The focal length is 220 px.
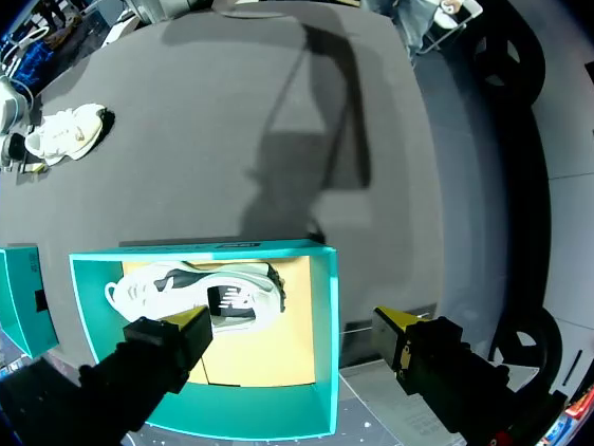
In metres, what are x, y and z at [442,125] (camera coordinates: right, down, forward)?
(0.949, -0.654, 1.144)

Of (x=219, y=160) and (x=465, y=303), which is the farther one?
(x=465, y=303)

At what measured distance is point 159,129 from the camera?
34.3 cm

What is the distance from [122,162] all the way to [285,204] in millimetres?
346

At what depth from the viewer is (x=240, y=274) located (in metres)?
0.282

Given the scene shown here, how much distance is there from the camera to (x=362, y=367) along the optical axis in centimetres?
37.0

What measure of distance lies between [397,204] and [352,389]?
390 millimetres

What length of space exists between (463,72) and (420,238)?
207.7 centimetres

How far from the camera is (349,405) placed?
0.360 metres

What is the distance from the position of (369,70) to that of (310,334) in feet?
1.794

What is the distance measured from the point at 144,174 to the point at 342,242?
384 mm

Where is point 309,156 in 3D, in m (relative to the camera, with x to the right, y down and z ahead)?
(0.020, -0.113, 0.370)

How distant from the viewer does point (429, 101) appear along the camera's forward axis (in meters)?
1.144

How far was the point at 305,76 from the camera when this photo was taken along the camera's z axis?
1.220 feet

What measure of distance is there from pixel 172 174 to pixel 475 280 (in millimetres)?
1681

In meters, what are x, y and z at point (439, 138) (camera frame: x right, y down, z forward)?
(0.887, -0.537, 1.129)

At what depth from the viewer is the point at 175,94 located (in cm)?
34.6

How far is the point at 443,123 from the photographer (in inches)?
45.13

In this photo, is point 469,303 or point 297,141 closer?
point 297,141

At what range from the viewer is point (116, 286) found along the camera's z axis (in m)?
0.272

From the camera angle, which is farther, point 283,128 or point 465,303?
point 465,303
